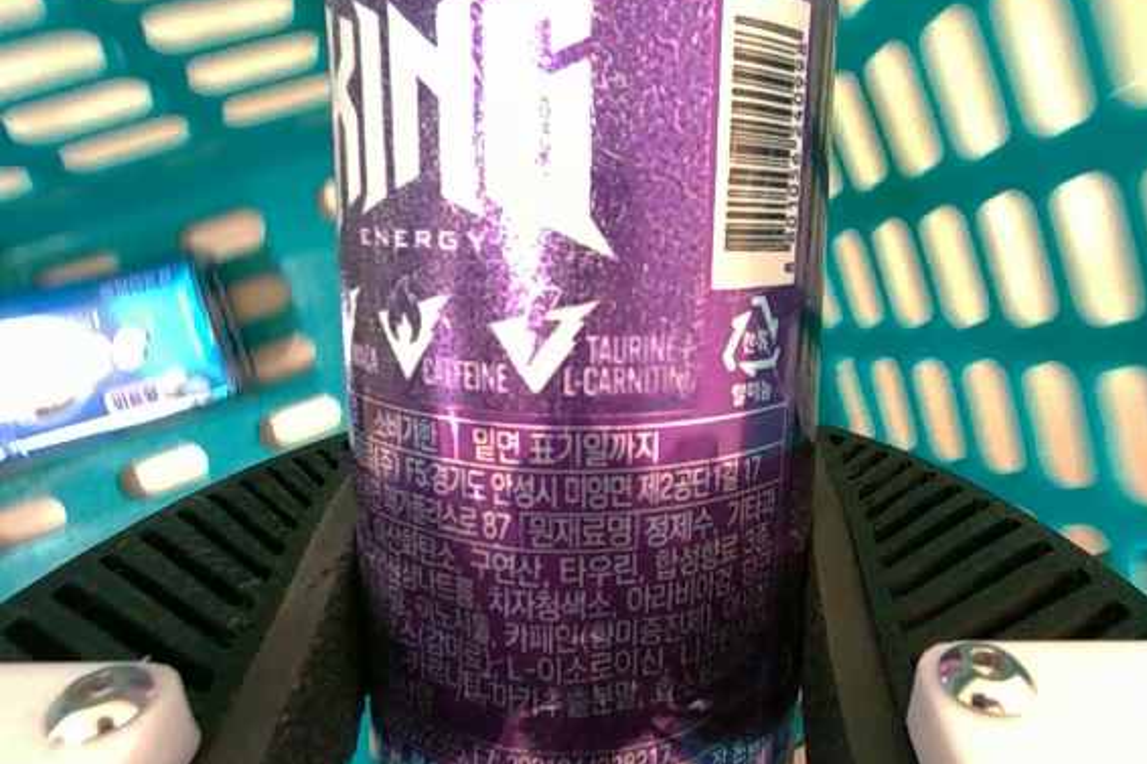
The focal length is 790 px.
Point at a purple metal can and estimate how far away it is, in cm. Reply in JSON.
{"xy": [578, 353], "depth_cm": 7.7}
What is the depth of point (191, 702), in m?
0.07
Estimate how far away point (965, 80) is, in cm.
14.3
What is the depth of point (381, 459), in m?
0.09
